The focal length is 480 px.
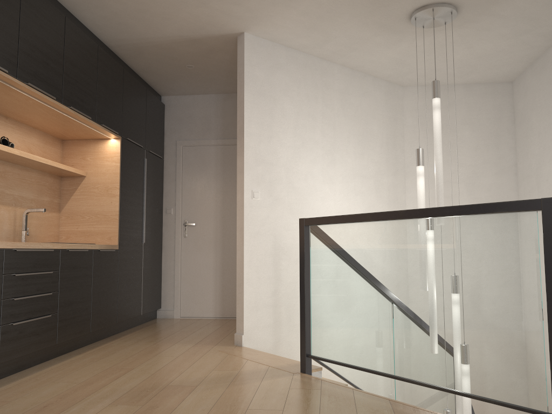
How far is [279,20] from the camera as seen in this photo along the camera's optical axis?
3.99 meters

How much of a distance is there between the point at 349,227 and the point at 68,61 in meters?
2.54

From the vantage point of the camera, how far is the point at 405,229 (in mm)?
2559

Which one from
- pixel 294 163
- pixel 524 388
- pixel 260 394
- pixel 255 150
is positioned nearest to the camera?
pixel 524 388

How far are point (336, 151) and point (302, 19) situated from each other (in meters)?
1.37

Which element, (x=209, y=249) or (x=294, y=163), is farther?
(x=209, y=249)

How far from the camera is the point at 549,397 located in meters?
4.65

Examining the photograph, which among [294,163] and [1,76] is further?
[294,163]

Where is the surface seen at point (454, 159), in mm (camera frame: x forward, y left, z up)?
(5457, -2034, 538)

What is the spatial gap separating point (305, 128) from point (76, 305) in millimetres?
2539

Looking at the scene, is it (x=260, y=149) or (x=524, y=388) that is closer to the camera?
(x=524, y=388)

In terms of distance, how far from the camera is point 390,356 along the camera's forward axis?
2.59 metres

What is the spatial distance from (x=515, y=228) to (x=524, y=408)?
76 centimetres

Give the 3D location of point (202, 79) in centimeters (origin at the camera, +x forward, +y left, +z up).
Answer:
(534, 82, 142)

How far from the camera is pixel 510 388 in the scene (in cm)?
208

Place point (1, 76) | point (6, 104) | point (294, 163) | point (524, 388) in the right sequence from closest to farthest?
1. point (524, 388)
2. point (1, 76)
3. point (6, 104)
4. point (294, 163)

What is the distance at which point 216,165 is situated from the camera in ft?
18.9

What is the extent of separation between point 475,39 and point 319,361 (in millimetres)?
3201

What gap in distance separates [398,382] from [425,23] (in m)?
2.91

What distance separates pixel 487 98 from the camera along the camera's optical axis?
548 centimetres

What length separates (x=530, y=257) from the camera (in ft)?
6.73

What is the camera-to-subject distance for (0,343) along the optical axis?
2.90 metres

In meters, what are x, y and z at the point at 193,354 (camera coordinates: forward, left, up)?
(3.66, 0.63, -1.13)
